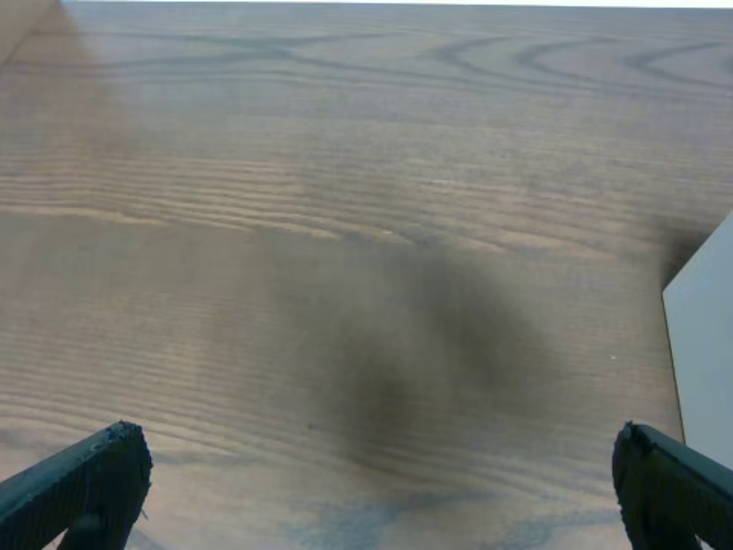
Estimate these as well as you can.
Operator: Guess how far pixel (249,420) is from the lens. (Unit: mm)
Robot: 338 mm
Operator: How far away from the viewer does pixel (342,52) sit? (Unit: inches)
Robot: 21.4 in
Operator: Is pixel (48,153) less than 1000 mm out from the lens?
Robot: Yes
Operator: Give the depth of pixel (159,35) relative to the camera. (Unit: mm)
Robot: 593 mm
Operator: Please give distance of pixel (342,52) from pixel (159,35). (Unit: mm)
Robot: 230 mm
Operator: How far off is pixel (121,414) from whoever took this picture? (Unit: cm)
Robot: 34.8 cm
